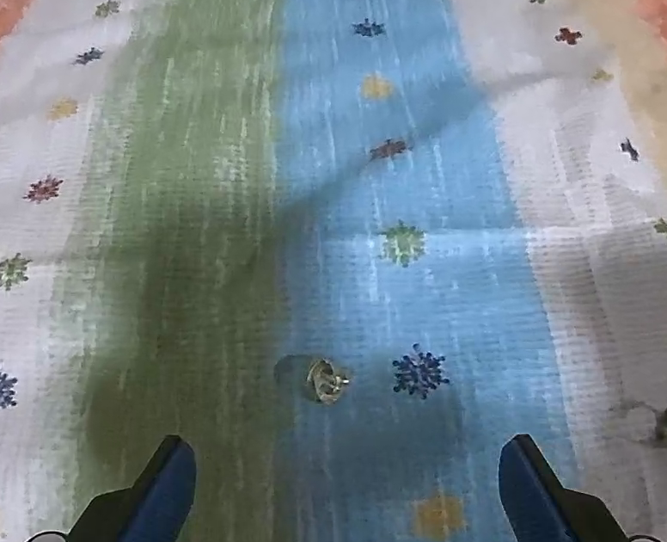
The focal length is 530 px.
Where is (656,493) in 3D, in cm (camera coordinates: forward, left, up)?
(17.6, -13.5, -9.0)

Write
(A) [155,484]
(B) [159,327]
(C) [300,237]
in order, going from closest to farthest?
(A) [155,484]
(B) [159,327]
(C) [300,237]

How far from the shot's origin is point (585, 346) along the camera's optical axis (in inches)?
8.31

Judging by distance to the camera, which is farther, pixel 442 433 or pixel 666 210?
pixel 666 210

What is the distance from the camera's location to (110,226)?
0.244m

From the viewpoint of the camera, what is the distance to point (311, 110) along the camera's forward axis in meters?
0.284

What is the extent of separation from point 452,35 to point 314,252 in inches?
7.59

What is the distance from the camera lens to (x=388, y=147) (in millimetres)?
268

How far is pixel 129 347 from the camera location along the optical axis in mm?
212

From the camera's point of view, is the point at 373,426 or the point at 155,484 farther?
the point at 373,426

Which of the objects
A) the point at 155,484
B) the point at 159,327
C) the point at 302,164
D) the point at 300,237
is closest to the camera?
the point at 155,484

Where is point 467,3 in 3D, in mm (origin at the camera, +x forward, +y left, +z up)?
(344, -96, 197)

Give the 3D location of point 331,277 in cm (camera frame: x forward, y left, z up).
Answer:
(23.0, 0.1, -0.3)

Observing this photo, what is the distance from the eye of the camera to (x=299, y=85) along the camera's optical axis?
294 mm

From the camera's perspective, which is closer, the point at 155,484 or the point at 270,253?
the point at 155,484

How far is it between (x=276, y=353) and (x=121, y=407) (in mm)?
68

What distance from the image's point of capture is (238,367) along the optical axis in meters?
0.209

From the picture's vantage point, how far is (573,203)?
250 millimetres

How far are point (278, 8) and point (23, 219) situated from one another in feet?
0.719

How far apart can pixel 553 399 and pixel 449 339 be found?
0.168 ft

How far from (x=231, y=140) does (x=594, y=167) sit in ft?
0.643

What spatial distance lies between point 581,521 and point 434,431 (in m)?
0.119

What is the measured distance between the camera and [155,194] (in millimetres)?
254
